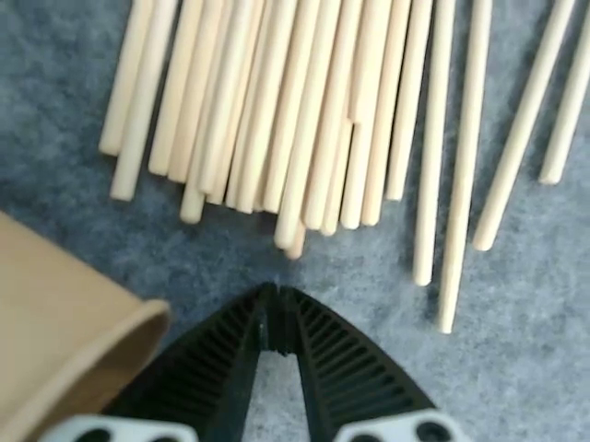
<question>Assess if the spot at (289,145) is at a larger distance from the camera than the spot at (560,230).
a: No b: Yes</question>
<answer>a</answer>
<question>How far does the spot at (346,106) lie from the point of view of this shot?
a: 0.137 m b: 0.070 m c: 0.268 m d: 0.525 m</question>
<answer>a</answer>
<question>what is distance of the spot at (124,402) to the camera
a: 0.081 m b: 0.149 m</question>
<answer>a</answer>
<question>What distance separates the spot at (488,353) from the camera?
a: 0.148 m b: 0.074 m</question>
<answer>a</answer>
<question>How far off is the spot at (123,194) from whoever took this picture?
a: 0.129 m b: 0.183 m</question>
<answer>a</answer>
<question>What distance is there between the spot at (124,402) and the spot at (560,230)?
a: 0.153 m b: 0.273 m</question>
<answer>a</answer>
